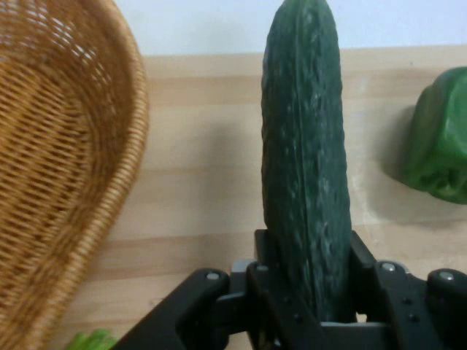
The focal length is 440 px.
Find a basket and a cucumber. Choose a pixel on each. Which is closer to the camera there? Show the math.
Basket: pixel (74, 94), depth ≈ 30.5 cm
Cucumber: pixel (303, 168), depth ≈ 15.3 cm
Depths: 15.3 < 30.5
Answer: cucumber
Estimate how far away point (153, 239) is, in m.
0.285
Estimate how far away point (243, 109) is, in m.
0.323
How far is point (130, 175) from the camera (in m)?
0.217
